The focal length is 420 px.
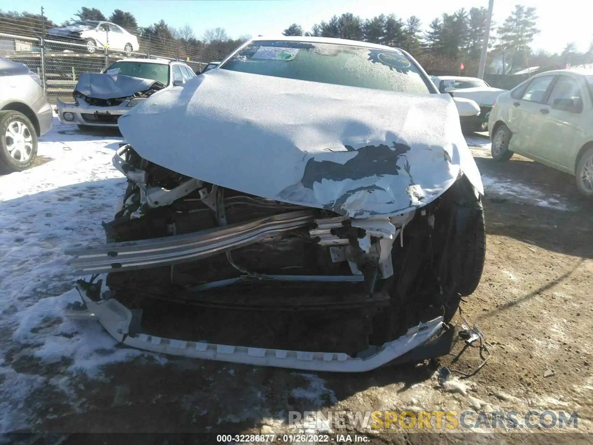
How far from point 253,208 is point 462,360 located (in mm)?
1469

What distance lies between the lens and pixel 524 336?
264 centimetres

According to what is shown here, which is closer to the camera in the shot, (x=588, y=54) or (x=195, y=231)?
(x=195, y=231)

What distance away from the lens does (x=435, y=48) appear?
47000 millimetres

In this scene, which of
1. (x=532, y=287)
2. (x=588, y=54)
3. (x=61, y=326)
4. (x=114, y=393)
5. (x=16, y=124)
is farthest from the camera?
(x=588, y=54)

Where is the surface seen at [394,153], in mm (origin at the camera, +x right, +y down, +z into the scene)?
(477, -338, 2023)

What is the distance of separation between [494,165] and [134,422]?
7394 mm

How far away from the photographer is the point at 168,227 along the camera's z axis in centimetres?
232

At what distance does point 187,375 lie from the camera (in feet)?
6.91

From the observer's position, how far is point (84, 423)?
1.79m

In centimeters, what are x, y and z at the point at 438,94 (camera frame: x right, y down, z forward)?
(106, -95, 308)

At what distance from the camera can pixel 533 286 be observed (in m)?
3.27

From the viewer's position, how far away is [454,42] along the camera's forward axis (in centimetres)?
4603

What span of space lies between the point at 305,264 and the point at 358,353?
549mm

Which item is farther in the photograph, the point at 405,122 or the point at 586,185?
the point at 586,185

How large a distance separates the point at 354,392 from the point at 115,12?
49.8 meters

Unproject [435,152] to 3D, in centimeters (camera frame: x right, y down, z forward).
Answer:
(69, -35, 206)

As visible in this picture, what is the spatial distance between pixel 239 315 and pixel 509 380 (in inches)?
59.9

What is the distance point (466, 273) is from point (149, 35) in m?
31.4

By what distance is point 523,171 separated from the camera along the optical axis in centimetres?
716

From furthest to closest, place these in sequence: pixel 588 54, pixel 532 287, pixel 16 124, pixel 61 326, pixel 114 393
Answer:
pixel 588 54, pixel 16 124, pixel 532 287, pixel 61 326, pixel 114 393

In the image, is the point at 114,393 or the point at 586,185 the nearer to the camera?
the point at 114,393

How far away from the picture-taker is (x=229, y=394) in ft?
6.58
